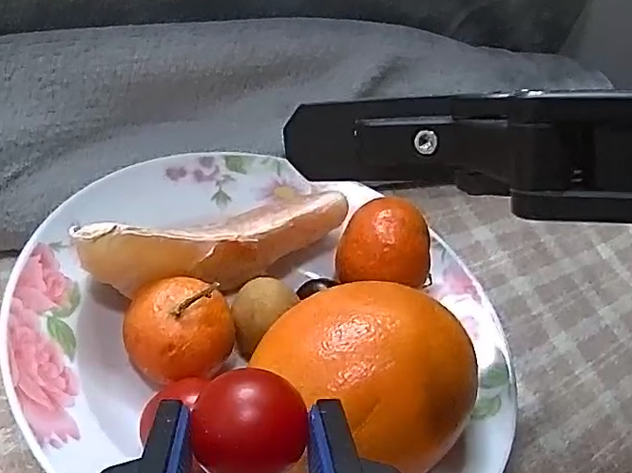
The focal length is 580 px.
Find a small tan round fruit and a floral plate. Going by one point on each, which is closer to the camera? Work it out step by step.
Small tan round fruit: pixel (263, 298), depth ≈ 19.9 cm
Floral plate: pixel (79, 397), depth ≈ 17.3 cm
Comparison: 17.3 < 19.9
Answer: floral plate
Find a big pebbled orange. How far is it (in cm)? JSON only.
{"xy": [385, 350], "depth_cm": 15.1}
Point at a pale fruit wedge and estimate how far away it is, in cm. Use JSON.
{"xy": [226, 251], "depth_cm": 20.5}
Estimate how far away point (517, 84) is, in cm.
33.0
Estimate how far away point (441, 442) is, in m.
0.155
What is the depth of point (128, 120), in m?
0.241
